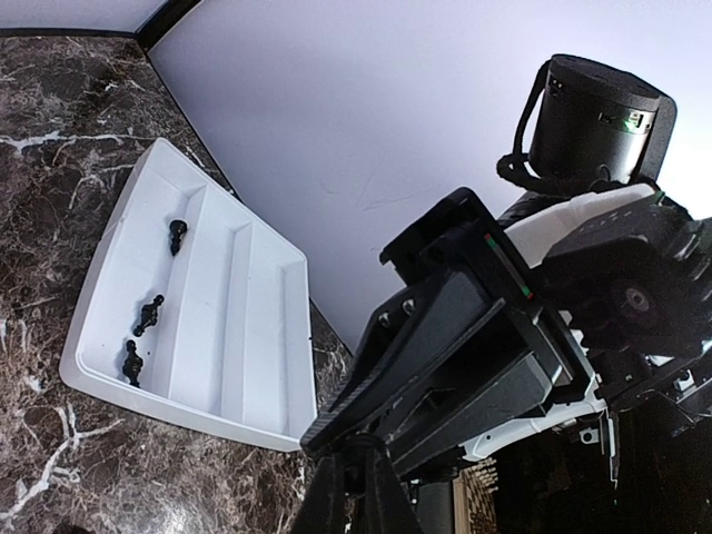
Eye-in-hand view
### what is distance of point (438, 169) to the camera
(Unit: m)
0.548

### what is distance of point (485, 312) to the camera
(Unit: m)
0.121

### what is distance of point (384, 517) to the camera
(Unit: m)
0.062

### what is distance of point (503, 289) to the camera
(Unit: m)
0.128

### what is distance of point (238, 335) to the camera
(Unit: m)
0.380

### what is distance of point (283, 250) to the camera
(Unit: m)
0.519

